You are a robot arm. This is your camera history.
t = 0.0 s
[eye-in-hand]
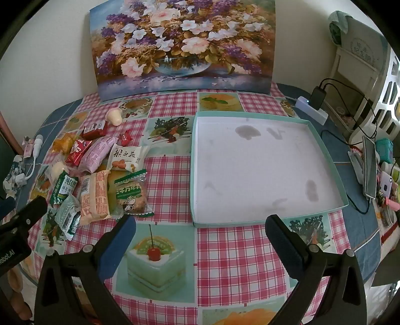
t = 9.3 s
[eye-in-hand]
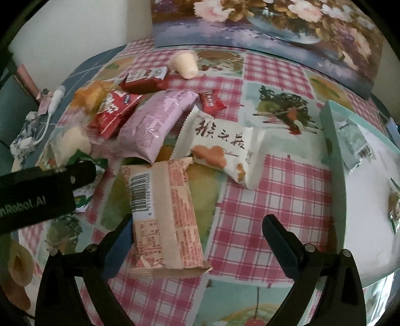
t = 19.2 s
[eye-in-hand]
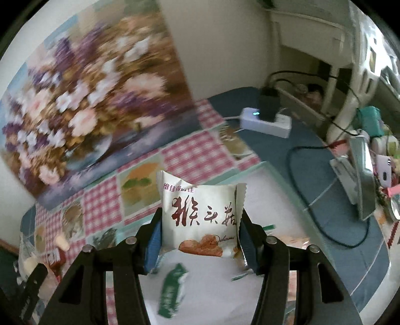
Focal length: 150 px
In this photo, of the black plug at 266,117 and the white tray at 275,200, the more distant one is the black plug.
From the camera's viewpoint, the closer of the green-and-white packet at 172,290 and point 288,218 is the green-and-white packet at 172,290.
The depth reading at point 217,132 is 0.347 m.
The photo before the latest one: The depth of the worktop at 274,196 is 0.131 m.
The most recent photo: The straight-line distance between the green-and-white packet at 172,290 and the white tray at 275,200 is 0.211 m.
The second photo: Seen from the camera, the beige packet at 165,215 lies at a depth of 0.105 m.
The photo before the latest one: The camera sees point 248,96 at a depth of 0.185 m.
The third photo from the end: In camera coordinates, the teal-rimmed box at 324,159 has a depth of 0.262 m.
